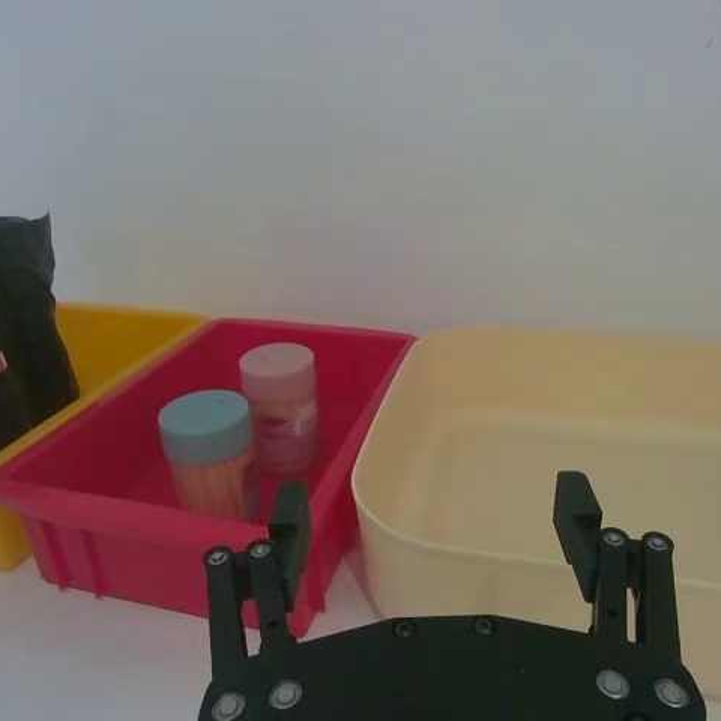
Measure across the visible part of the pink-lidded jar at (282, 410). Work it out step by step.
Physical size: about 8.8 cm
Edges: (274, 345), (291, 471)
Apparent size = sqrt((291 - 274)^2 + (471 - 345)^2) = 127 px
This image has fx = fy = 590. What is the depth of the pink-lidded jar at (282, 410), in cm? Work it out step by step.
Depth = focal length * physical size / apparent size = 590 * 8.8 / 127 = 40.9 cm
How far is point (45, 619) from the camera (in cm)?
30.6
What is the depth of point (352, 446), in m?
0.333
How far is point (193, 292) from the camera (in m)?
0.597
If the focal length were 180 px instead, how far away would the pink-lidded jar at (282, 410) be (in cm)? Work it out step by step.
Depth = focal length * physical size / apparent size = 180 * 8.8 / 127 = 12.5 cm
